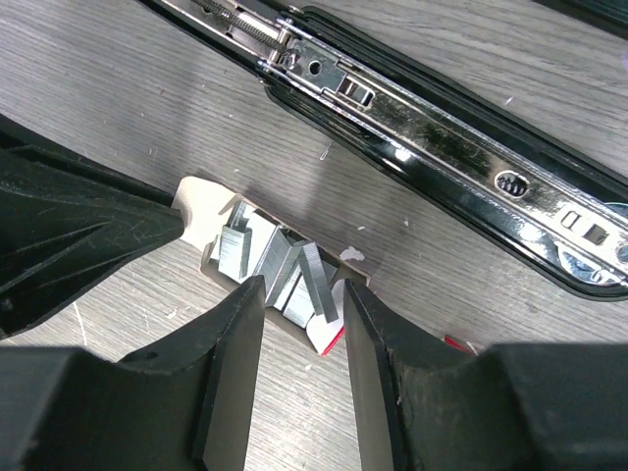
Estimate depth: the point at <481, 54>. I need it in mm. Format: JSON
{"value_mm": 132}
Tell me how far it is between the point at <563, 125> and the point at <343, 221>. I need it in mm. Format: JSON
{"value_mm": 85}
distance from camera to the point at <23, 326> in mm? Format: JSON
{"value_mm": 137}
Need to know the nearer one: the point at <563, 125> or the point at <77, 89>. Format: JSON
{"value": "point at <563, 125>"}
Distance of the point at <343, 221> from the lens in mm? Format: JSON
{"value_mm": 163}
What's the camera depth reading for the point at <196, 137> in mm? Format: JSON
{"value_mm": 174}
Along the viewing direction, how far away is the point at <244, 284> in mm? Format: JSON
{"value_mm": 136}
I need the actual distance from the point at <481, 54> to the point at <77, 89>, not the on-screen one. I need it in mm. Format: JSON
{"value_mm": 183}
